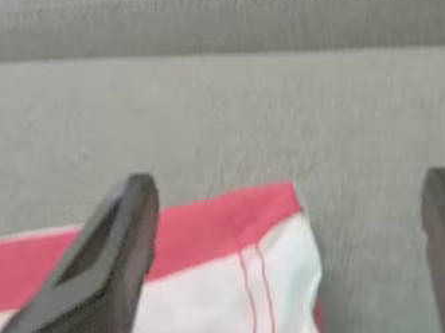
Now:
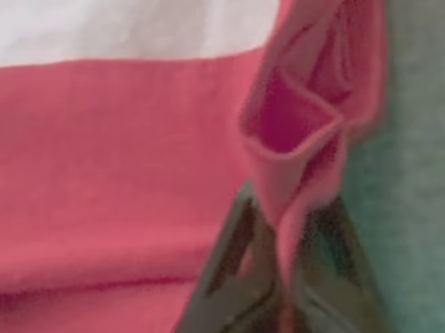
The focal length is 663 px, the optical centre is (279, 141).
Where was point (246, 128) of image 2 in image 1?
moved
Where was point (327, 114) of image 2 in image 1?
moved
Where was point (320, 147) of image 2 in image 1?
moved
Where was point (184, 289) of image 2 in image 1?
out of view
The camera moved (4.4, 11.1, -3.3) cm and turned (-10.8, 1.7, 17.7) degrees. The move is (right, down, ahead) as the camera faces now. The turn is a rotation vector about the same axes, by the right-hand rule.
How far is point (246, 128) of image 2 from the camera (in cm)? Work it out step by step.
Same point in image 1: it moved, so can't triangulate
Depth ≈ 9.4 cm
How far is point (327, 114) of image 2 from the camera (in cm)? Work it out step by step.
Same point in image 1: it moved, so can't triangulate
Depth ≈ 9.7 cm
